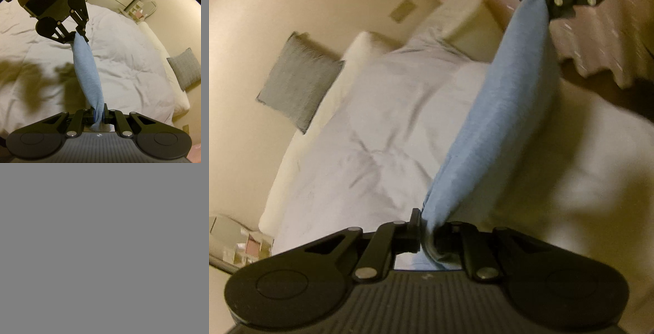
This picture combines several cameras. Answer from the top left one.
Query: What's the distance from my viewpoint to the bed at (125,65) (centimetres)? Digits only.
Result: 57.8
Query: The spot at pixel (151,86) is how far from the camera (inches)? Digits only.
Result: 23.0
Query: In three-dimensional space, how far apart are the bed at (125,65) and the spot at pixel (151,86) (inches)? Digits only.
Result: 9.3
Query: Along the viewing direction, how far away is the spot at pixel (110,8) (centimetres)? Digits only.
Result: 164.0
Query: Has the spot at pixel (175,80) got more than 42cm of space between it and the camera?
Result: yes
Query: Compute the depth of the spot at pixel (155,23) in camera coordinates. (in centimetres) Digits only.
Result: 117.0
